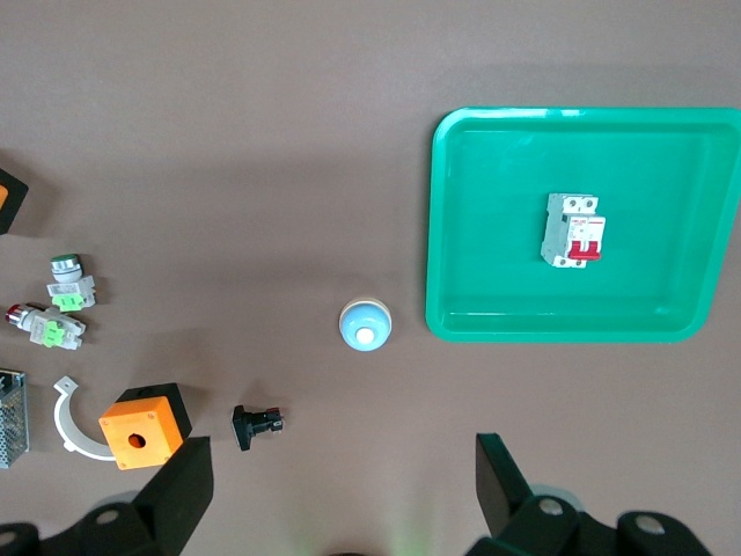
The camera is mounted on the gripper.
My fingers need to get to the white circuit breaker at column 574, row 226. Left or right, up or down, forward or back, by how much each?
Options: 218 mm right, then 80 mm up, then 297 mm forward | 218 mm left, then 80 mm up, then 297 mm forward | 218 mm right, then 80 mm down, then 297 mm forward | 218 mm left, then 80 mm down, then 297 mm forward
218 mm right, then 80 mm up, then 297 mm forward
